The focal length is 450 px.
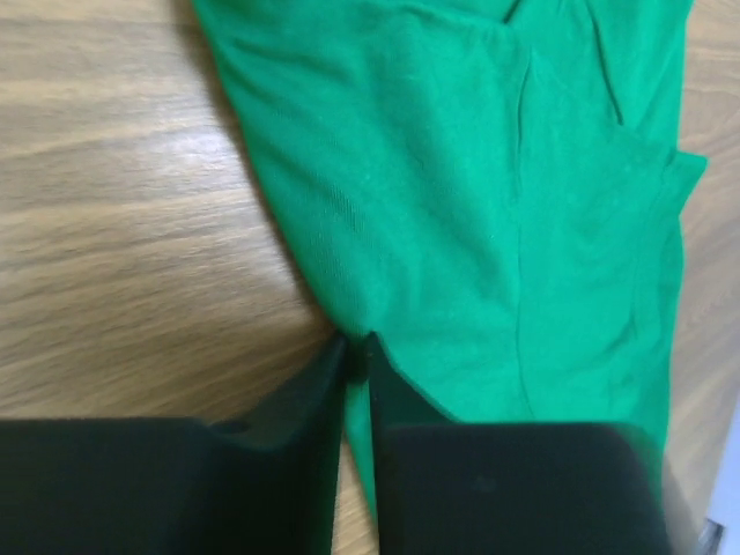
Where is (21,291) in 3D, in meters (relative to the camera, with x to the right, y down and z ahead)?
(-0.077, 0.002, 0.097)

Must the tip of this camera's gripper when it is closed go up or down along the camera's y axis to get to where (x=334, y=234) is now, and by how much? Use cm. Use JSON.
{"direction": "up", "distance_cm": 3.1}

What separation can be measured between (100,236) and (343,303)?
0.228 ft

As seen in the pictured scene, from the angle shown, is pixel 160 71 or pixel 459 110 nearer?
pixel 160 71

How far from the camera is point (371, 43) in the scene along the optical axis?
0.127 metres

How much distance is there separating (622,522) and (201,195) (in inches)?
4.37

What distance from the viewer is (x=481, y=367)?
0.191 meters

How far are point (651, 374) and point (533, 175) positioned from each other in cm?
21.1

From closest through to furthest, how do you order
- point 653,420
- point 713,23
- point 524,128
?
point 524,128, point 713,23, point 653,420

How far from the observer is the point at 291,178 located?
0.411ft

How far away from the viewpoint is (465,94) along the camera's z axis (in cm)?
15.6

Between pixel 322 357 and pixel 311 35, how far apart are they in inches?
3.29

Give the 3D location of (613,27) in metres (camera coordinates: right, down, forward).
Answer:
(0.105, -0.112, 0.195)

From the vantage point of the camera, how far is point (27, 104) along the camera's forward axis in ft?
0.295

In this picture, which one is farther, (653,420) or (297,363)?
(653,420)

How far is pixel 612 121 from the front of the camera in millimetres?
213

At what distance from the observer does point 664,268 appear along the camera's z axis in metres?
0.289

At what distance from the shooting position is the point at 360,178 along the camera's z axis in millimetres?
138

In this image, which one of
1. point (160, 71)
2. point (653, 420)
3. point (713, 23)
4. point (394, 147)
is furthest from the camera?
point (653, 420)

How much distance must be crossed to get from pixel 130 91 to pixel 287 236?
5.1cm

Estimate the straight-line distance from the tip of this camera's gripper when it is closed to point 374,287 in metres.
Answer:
0.016

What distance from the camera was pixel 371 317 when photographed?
0.150 m

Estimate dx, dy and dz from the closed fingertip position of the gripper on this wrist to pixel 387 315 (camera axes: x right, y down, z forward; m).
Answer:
(0.011, -0.006, 0.005)

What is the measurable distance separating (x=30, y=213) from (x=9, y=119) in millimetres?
19

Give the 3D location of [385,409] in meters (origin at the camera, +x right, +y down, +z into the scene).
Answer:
(0.002, 0.023, 0.083)

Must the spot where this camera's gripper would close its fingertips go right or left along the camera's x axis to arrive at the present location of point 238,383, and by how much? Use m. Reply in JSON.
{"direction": "left", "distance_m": 0.034}

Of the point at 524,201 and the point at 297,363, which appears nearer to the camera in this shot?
the point at 297,363
